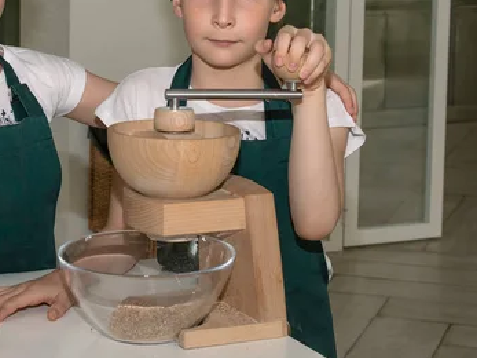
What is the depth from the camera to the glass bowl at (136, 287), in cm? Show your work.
Opposite edges: (57, 259), (235, 259)
Actual size across the line of sight: about 18.0 cm
Apparent size = 235 - 57 = 178 px
Focal length: about 1280 px
Distance = focal length * actual size / apparent size = 1280 * 18.0 / 178 = 129.4 cm
